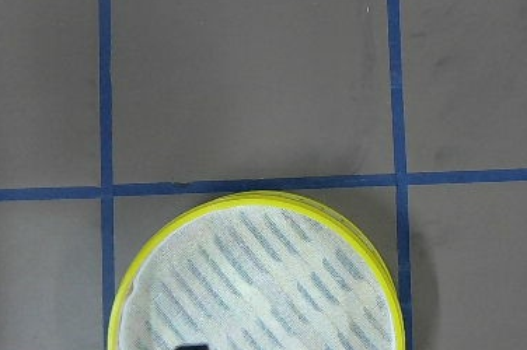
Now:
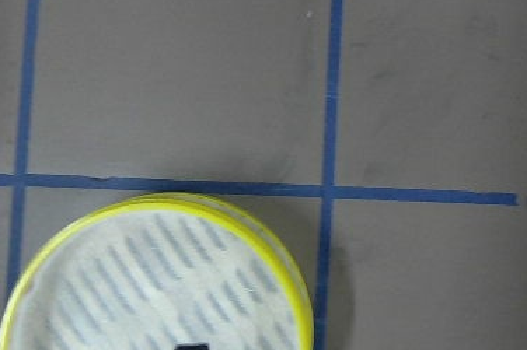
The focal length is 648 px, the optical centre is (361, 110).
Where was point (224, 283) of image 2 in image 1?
[312, 274]
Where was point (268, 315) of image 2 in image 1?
[357, 302]
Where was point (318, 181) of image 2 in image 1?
[392, 169]
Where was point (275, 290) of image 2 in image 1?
[361, 277]
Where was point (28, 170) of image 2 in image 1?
[114, 181]
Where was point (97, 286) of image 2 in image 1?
[191, 286]
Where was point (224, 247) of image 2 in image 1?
[309, 238]
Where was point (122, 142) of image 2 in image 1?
[201, 147]
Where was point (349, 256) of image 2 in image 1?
[428, 240]
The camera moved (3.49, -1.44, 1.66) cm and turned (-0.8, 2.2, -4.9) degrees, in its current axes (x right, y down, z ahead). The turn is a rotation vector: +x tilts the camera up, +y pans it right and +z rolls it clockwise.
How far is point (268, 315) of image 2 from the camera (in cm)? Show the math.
Match in image 1: (357, 302)
Lens distortion: small
Without the rotation = (357, 302) rotated by (0.8, -2.2, 4.9) degrees = (316, 290)
Parallax in x = 316 − 268 = 48 px
Pixels from centre = 316 − 361 = -45 px
Depth = (focal length × move right − pixels from centre × move ahead) ÷ parallax = (648 × 3.49 − (-45) × 1.66) ÷ 48 = (2261.52 − (-74.7)) ÷ 48 = 2336.22 ÷ 48 = 48.7 cm
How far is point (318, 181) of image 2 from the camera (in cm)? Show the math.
Match in image 1: (392, 169)
Lens distortion: small
Without the rotation = (392, 169) rotated by (0.8, -2.2, 4.9) degrees = (362, 161)
Parallax in x = 362 − 318 = 44 px
Pixels from centre = 362 − 361 = 1 px
Depth = (focal length × move right − pixels from centre × move ahead) ÷ parallax = (648 × 3.49 − 1 × 1.66) ÷ 44 = (2261.52 − 1.66) ÷ 44 = 2259.86 ÷ 44 = 51.4 cm
